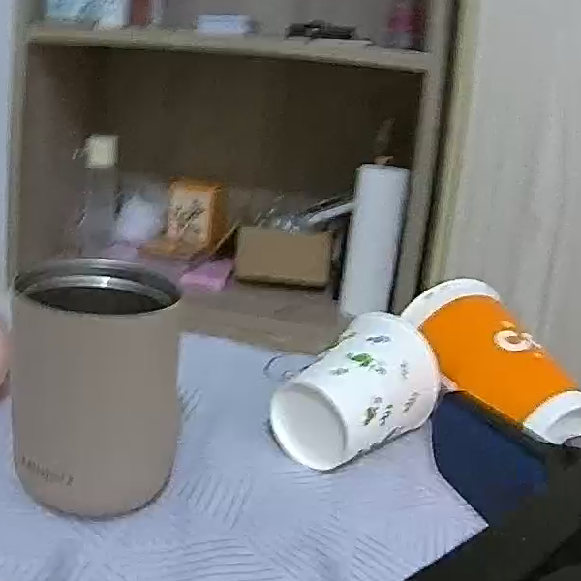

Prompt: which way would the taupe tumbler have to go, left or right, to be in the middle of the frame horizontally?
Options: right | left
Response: right

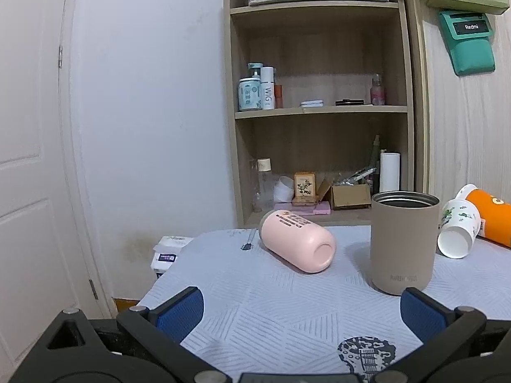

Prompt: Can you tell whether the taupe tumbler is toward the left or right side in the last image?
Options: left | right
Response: right

